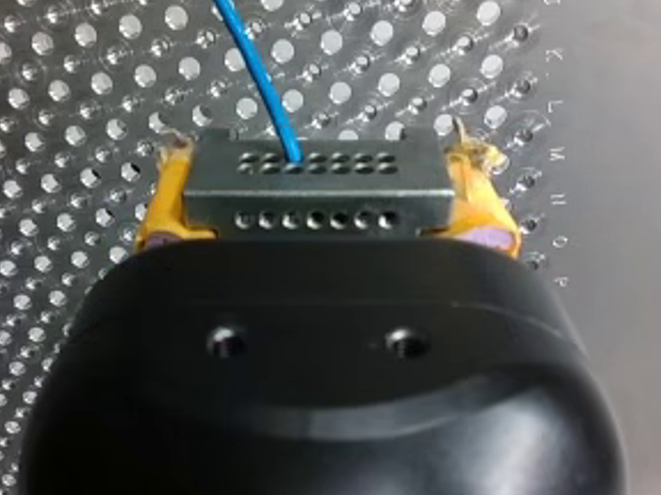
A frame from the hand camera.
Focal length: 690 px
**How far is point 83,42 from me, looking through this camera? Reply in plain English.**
28.6 centimeters from the camera.

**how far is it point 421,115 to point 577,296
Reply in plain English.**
11.1 centimeters or so.

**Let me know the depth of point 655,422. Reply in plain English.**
34.5 centimeters from the camera.

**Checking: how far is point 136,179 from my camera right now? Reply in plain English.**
Its depth is about 31.2 centimeters.

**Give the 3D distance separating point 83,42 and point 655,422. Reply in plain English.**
That's roughly 31.9 centimeters.

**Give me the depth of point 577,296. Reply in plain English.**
31.8 centimeters, roughly.

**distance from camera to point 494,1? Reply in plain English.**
The camera is 26.5 centimeters from point 494,1.

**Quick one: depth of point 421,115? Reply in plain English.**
28.7 centimeters or so.

